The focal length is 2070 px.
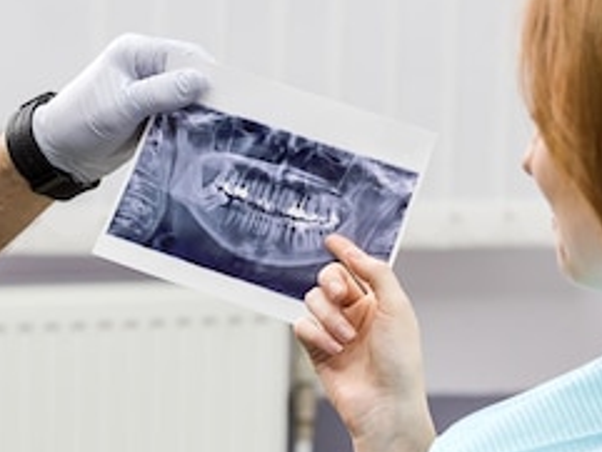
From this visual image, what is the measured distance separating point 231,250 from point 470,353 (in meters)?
1.36

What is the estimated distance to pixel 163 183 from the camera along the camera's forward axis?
165 centimetres

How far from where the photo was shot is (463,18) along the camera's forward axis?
2.77 m

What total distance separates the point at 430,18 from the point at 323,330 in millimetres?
1289

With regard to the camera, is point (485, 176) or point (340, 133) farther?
point (485, 176)

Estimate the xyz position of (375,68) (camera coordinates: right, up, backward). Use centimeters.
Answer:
(10, 21, -275)

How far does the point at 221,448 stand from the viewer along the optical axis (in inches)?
108

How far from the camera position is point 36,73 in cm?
263

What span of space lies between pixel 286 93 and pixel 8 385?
3.72 ft

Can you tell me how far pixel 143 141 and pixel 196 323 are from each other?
1058 mm

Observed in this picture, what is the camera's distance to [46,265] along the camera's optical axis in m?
2.77

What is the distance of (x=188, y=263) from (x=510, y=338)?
1.38 metres

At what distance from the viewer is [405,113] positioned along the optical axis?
109 inches

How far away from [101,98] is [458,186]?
1128 millimetres

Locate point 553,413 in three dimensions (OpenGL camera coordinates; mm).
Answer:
(164, -122, -1349)

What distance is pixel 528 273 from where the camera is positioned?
295 cm

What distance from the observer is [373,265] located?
5.14ft

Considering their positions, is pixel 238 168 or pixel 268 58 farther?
pixel 268 58

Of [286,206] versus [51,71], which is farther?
[51,71]

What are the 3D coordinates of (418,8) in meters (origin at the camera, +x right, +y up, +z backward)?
(0.16, 0.29, -2.75)

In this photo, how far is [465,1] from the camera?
2771 millimetres
